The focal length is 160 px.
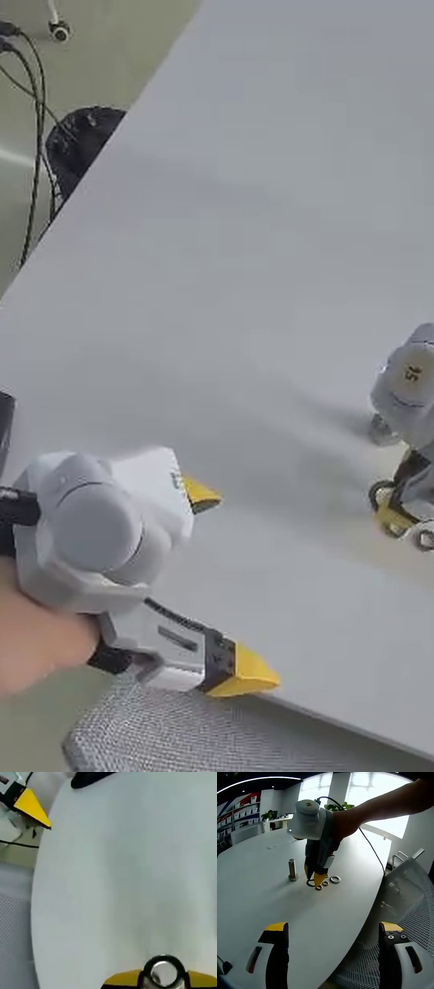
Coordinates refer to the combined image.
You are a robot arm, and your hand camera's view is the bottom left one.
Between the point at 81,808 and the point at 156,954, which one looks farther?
the point at 81,808

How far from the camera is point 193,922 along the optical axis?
12.2 cm

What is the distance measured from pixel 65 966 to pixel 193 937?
14.5cm

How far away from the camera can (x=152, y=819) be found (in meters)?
0.180

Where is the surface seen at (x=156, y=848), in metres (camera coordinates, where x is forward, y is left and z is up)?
(0.163, -0.051, 0.036)

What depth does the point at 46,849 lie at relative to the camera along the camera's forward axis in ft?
0.783

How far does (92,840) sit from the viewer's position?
0.203 m

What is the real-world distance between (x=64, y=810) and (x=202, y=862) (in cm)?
25.0

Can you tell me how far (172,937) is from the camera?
125 millimetres

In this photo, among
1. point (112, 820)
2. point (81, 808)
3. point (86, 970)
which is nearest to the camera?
point (86, 970)

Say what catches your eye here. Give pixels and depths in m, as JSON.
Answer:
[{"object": "large washer", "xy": [165, 972], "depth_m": 0.116}]

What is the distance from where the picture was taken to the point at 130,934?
0.464 feet

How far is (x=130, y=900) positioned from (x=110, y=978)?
83 millimetres

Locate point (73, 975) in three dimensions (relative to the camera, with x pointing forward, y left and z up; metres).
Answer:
(0.151, 0.047, -0.102)

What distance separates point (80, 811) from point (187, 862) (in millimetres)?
191

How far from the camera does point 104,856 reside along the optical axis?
0.185 m

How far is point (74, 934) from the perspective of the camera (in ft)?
0.544

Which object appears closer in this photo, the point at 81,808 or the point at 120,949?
the point at 120,949
